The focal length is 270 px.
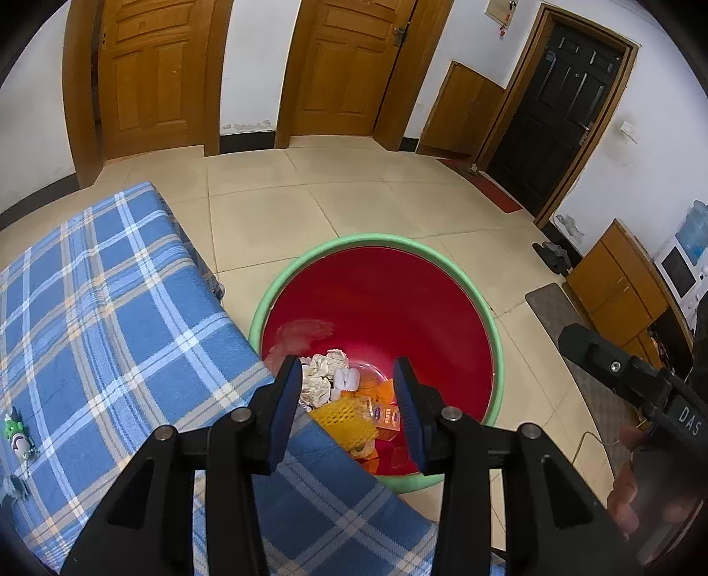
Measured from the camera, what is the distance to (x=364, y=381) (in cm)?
42.8

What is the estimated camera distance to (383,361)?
45.0cm

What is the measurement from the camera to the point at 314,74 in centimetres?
136.2

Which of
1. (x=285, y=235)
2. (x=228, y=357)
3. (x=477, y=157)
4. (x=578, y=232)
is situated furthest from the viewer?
(x=477, y=157)

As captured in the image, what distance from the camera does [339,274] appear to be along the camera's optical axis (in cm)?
30.5

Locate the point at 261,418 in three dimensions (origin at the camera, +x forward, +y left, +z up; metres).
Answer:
(0.075, 0.028, -0.039)

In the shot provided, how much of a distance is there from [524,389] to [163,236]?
1.127m

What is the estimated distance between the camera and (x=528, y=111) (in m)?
1.657

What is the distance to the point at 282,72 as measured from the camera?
1.120 metres

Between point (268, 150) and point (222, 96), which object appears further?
point (268, 150)

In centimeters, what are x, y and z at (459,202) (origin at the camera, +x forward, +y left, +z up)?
(162.9, -72.1, 60.1)

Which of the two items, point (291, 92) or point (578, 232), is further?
point (578, 232)

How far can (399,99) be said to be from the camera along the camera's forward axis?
162.9cm

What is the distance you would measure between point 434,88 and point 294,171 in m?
1.283

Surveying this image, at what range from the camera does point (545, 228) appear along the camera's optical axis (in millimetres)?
1783

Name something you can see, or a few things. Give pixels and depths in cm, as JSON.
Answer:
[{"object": "red bucket", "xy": [398, 301], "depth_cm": 35.1}]

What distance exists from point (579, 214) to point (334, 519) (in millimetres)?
2337

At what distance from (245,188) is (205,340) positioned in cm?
122.9
